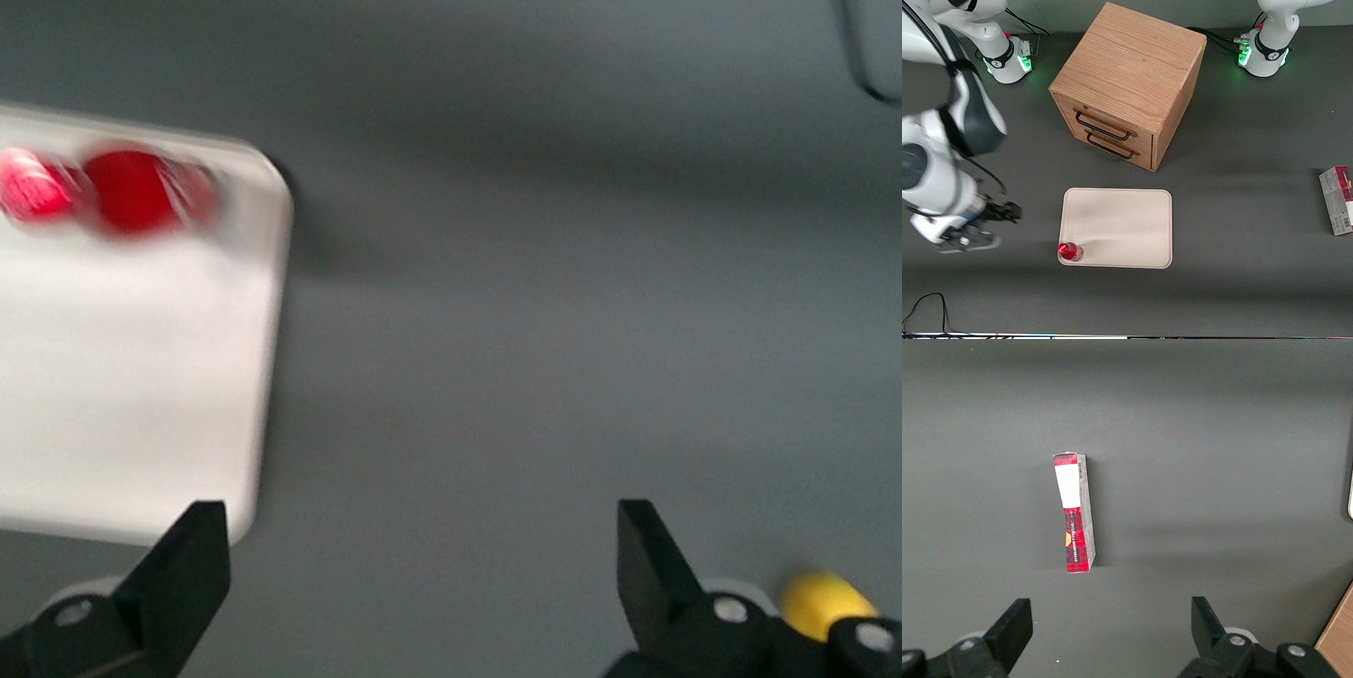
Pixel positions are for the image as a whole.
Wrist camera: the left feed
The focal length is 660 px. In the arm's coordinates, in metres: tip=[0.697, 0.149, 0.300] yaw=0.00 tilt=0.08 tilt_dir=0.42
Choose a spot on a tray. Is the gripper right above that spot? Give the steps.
Tray: pixel (73, 390)
Spot straight below the gripper: (412, 323)
Offset right in the image ≈ -0.225 m
Offset up in the image ≈ -0.036 m
Image right, in the arm's axes = (cos(yaw), sin(yaw)) = (cos(0.00), sin(0.00)) = (1.000, 0.000)
Image up, in the arm's axes = (-sin(yaw), cos(yaw)) = (0.000, 1.000)
Move = offset right × image right + offset up × image up = -0.225 × (1.000, 0.000) + (-0.036) × (0.000, 1.000) = (-0.225, -0.036) m
Target = tip + move = (0.697, 0.149) + (-0.225, -0.036) = (0.472, 0.113) m
Length of the move = √((-0.225)² + (-0.036)²) = 0.228 m
Lined up (within 0.02 m)? 0.228 ≥ 0.02, so no
